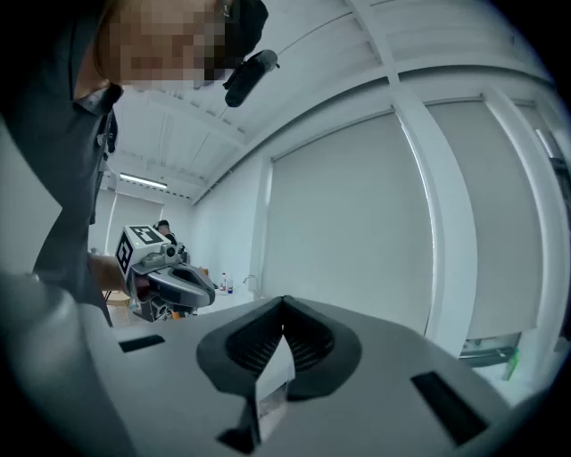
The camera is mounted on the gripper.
> Between pixel [231, 187] and pixel [322, 112], which is further from where the shot was taken?
pixel [231, 187]
> Can you tell if pixel [350, 214] is closer to the camera than pixel [251, 198]? Write 1 for yes and 0 for no.
1
> What's the depth to pixel [194, 151] (metres)?
1.9
> I want to know how far pixel [249, 144] is from the camera. [metres]
1.6
